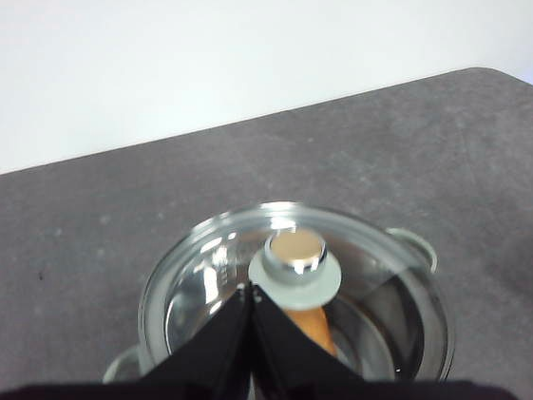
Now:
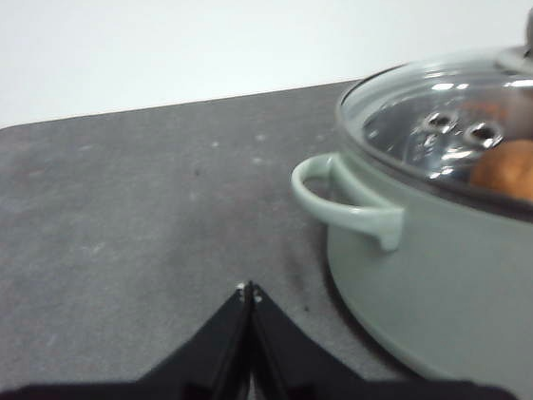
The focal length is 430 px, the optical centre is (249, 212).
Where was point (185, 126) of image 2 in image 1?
[26, 207]
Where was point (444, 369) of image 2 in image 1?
out of view
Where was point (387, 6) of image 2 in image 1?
[214, 66]
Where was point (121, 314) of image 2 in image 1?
out of view
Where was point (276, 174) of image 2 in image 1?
[118, 270]
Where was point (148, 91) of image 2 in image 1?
out of view
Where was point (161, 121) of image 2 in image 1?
out of view
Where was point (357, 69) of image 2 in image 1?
[196, 120]
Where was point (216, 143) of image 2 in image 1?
[59, 231]
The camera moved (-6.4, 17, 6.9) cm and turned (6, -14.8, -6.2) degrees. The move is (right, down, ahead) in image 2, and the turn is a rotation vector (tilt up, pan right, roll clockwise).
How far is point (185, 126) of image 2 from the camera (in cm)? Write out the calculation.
Match in image 1: (26, 207)
Lens distortion: small
Without the rotation = (26, 207) rotated by (-6, 14.8, 6.2) degrees = (152, 234)
Disparity in y = 234 - 126 = 108 px
Pixels from centre = 234 - 212 = 22 px
Depth = (focal length × move down - pixels from centre × move ahead) / disparity = (430 × 17 - 22 × 6.9) / 108 = (7310 - 151.8) / 108 = 7158.2 / 108 = 66.3 cm
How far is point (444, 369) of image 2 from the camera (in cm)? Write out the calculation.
Match in image 1: out of view, so can't triangulate
Estimated depth ≈ 22.6 cm
